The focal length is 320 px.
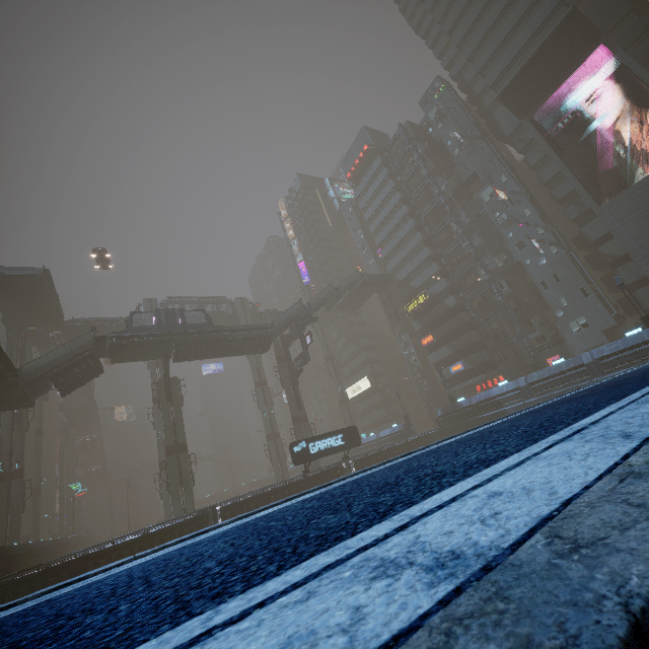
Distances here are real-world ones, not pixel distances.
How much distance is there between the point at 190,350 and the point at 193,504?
16470mm

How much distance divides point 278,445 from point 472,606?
55.4 m

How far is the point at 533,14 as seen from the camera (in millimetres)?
35750

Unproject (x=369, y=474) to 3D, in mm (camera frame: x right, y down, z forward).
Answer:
(621, 2060, 4469)

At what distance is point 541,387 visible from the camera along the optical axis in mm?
29906

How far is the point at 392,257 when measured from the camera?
57938 millimetres

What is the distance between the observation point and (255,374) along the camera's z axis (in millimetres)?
56125

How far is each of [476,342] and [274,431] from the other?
33.9 meters

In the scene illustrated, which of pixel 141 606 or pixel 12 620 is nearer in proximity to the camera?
pixel 141 606

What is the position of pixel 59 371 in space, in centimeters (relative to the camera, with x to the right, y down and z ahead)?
(-2480, 441, 3034)

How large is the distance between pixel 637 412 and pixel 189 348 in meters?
39.2

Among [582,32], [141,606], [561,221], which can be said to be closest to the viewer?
[141,606]

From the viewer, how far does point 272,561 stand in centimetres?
145

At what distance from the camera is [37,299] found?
40719 mm

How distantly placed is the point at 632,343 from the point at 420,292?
1193 inches

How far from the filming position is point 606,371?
26016mm

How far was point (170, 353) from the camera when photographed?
1510 inches

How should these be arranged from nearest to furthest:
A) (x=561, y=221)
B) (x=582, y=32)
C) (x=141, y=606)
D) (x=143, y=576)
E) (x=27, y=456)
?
(x=141, y=606) < (x=143, y=576) < (x=582, y=32) < (x=561, y=221) < (x=27, y=456)

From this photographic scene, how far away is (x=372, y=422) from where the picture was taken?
227 ft

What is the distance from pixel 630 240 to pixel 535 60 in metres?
22.4

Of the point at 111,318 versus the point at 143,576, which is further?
the point at 111,318

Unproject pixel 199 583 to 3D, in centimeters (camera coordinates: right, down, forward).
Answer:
(-57, 119, 149)
